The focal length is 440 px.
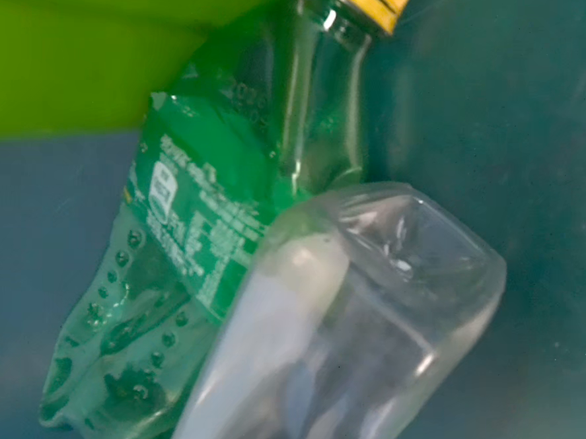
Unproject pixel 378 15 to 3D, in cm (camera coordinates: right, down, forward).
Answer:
(2.0, -4.3, 10.0)

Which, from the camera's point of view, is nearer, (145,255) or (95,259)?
(145,255)

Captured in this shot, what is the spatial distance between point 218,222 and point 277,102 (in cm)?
3.1

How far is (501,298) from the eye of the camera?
0.12 meters

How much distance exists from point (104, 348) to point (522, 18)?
146mm

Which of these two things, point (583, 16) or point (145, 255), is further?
point (145, 255)

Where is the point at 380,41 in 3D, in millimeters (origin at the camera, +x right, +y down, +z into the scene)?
(26, -48, 128)

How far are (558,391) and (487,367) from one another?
22 mm

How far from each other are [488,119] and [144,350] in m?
0.11

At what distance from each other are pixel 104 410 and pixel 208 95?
0.290 ft

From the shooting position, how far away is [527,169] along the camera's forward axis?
0.11 m

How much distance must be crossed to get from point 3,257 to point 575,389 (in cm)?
24.8

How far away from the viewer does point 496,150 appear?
0.12 metres

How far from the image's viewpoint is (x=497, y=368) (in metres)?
0.13

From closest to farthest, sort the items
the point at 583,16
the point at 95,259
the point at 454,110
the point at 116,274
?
the point at 583,16 → the point at 454,110 → the point at 116,274 → the point at 95,259

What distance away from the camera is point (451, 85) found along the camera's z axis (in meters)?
0.12

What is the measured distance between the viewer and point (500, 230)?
0.12m

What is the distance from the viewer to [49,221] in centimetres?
22.2

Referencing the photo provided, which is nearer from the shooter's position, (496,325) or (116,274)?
(496,325)

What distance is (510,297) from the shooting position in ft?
0.39

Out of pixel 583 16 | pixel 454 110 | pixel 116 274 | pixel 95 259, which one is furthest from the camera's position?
pixel 95 259

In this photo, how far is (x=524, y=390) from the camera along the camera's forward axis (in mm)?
123

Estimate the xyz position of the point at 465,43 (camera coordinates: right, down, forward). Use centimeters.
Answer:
(4.7, -4.5, 11.5)
